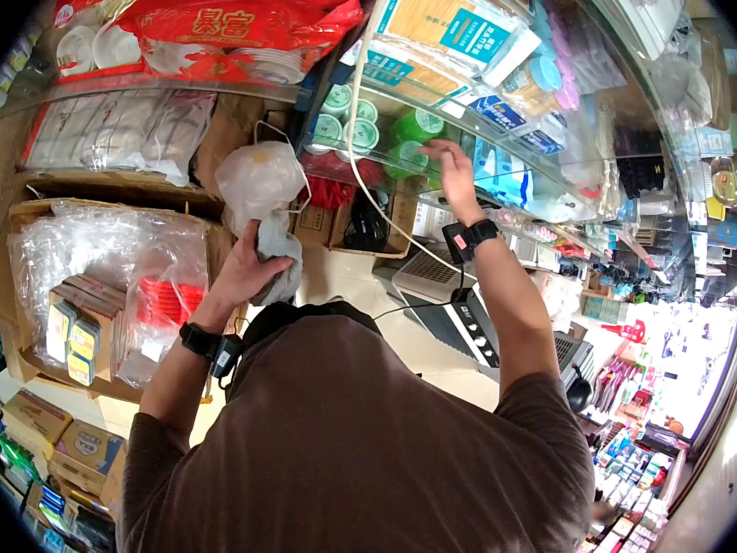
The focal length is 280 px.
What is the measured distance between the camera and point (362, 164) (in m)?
0.781

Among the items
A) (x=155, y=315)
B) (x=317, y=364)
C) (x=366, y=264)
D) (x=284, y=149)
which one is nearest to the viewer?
(x=317, y=364)

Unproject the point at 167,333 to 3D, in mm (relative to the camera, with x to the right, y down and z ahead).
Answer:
(-387, 109, 434)

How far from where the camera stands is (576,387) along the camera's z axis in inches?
44.06

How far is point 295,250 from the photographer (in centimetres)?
43.7

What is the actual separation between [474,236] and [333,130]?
0.440 metres

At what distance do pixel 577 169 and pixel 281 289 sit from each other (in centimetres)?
51.4

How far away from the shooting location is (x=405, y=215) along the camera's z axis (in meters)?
1.008

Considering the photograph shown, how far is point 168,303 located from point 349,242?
714mm

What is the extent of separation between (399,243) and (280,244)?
65.9cm

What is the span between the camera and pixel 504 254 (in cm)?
42.1

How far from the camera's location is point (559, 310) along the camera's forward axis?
4.549 feet

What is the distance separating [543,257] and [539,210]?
26.35 inches

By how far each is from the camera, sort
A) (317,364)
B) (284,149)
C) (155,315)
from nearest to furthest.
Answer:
(317,364) < (155,315) < (284,149)

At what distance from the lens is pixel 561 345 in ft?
4.399

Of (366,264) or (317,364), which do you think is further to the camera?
(366,264)

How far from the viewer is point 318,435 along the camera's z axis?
0.238 metres

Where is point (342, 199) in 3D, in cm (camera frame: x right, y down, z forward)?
(-8.2, -24.4, 87.0)

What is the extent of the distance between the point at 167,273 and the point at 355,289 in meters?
1.130

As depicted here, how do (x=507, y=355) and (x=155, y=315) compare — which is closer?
(x=507, y=355)

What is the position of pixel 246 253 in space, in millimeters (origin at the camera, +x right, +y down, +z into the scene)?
(-182, -34, 393)

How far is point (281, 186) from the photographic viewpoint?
551 mm
